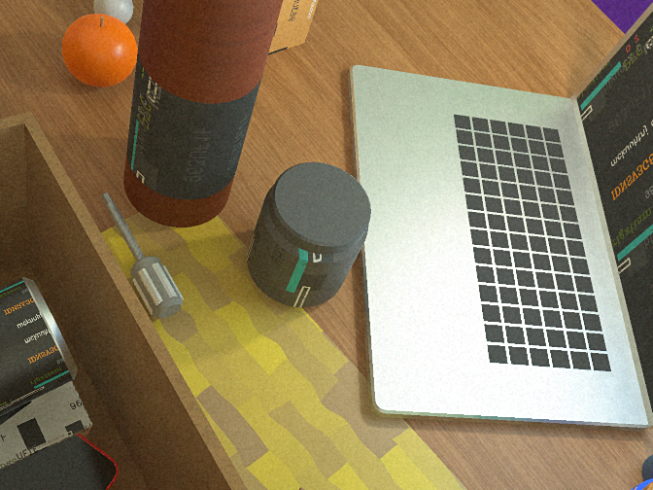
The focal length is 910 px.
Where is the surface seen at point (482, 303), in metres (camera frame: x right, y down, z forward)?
(0.132, 0.050, 0.768)

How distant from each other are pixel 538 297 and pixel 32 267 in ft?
1.365

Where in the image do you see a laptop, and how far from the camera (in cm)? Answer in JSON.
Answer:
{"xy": [580, 231], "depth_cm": 83.9}

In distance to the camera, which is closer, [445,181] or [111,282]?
[111,282]

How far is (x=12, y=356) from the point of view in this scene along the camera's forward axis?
499 millimetres

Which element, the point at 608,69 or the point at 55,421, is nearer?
the point at 55,421

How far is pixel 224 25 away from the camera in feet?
1.849

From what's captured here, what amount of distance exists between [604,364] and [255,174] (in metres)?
0.341

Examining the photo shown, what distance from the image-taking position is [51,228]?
0.595 m

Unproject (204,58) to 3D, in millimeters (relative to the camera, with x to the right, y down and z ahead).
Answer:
(-78, -119, 587)

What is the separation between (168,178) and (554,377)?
35.0 cm

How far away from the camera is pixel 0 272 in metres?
0.683

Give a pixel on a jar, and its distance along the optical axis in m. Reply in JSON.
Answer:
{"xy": [308, 234], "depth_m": 0.659}

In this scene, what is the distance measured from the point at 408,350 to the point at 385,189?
0.158 metres

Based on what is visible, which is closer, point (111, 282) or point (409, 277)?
point (111, 282)

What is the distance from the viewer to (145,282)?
68.8 cm

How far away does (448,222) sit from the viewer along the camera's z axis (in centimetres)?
80.6

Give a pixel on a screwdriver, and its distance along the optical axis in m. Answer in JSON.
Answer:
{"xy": [148, 272], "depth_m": 0.691}

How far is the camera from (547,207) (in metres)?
0.844

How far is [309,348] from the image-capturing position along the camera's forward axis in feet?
2.357
